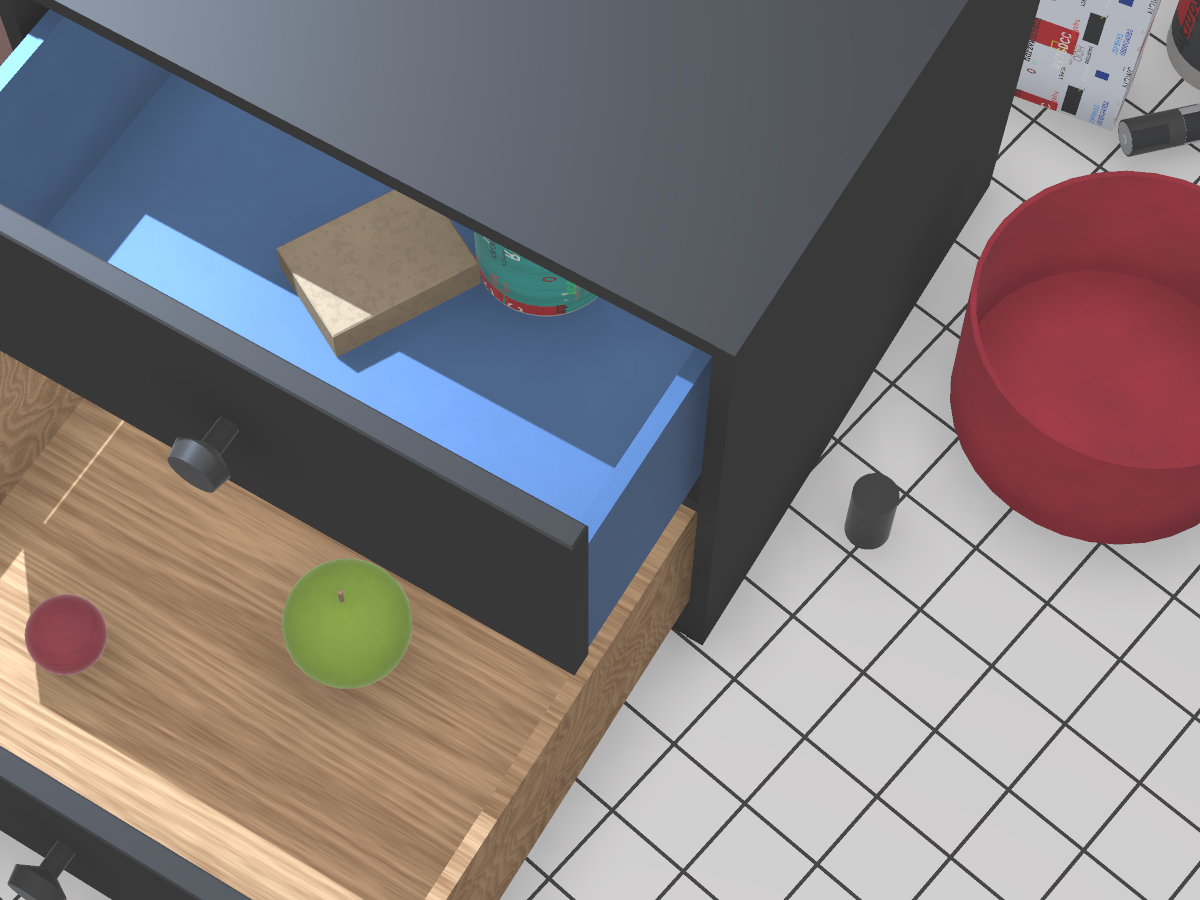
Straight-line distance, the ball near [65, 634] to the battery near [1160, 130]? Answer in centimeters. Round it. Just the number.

65

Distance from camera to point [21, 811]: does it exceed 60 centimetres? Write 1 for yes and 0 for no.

1

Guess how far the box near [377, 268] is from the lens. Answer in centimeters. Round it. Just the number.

112

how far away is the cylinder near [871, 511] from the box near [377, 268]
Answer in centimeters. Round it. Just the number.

28

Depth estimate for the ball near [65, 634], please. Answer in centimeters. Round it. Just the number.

118

